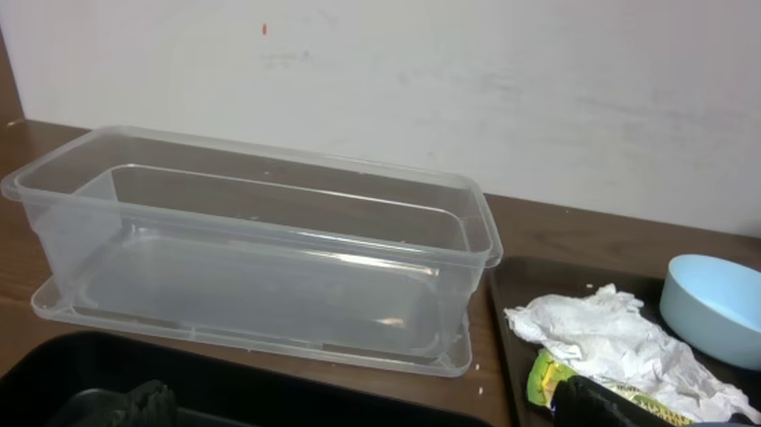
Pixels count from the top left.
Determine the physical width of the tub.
0.171 m
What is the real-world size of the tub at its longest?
0.300 m
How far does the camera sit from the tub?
0.288 m
